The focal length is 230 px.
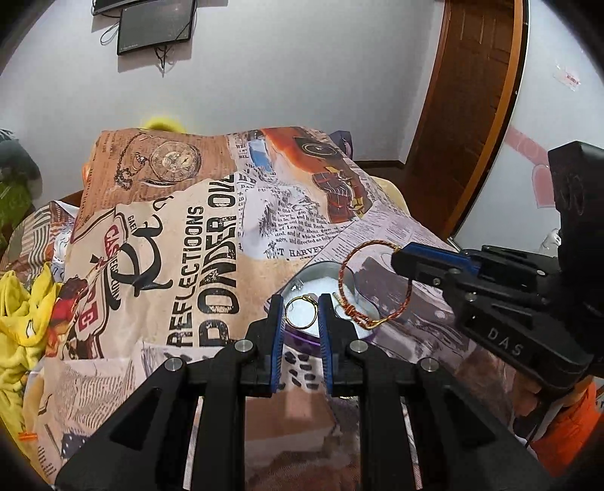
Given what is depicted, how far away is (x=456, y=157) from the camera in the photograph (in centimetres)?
150.5

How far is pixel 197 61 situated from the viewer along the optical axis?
849 mm

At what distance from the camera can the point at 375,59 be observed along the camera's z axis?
1245 mm

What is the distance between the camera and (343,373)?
6.8 centimetres

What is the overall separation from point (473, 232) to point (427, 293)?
1.103m

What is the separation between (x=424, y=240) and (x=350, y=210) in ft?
0.463

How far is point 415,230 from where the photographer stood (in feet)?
1.195

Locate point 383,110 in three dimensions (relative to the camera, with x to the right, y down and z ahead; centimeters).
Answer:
(67.0, -110.5, 162.4)

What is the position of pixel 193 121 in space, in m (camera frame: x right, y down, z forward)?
(-0.621, -0.699, 1.085)

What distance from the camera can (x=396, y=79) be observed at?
143.9 centimetres

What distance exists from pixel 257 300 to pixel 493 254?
0.221m

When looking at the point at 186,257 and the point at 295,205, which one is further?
the point at 295,205

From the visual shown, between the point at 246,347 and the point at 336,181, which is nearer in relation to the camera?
the point at 246,347

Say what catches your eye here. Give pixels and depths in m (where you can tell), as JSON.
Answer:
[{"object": "wooden door", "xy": [464, 113], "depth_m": 1.296}, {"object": "gold ring", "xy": [301, 312]}, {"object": "red-and-gold thread bracelet", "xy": [345, 272]}, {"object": "round purple tin", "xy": [302, 340], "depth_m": 0.186}]

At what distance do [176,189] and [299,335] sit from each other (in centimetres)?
39.8

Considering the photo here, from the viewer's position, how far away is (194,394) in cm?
5.9

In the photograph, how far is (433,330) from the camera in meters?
0.214

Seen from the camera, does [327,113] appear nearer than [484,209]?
No
